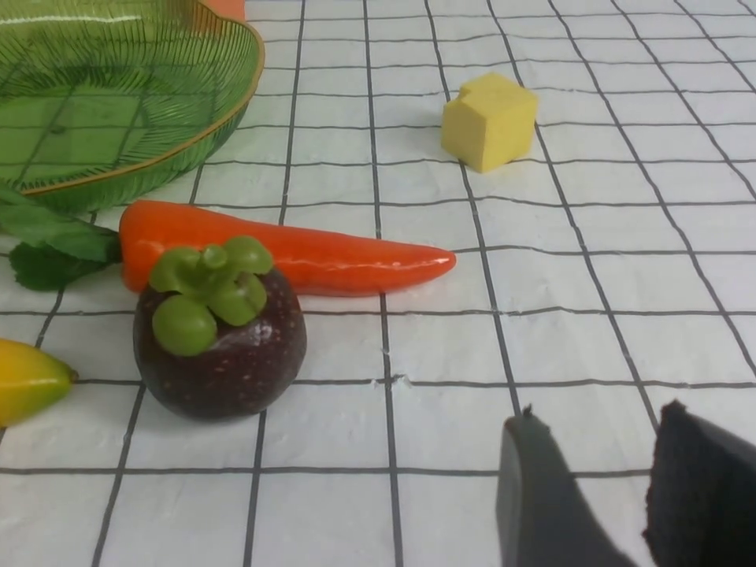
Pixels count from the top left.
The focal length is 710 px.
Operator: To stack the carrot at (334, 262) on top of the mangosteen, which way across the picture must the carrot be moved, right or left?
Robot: left
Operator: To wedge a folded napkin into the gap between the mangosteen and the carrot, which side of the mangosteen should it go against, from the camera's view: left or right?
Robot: right
